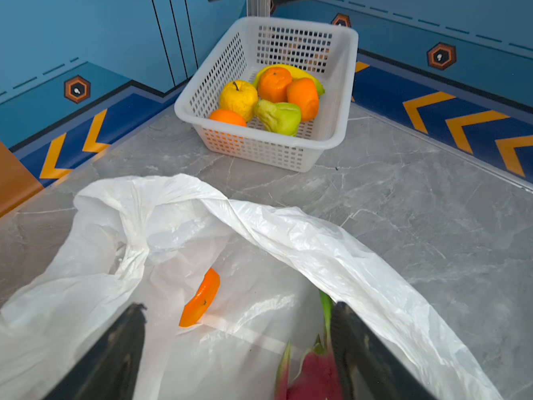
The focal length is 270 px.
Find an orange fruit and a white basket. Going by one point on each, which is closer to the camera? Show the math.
Orange fruit: pixel (302, 93), depth ~ 49.1 cm
White basket: pixel (260, 43), depth ~ 63.6 cm
Compare the depths: 49.1 < 63.6
Closer to the camera: orange fruit
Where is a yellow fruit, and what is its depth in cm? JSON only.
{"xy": [238, 97], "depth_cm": 49.0}
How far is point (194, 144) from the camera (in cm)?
52.5
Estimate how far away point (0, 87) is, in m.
0.39
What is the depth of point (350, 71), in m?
0.47
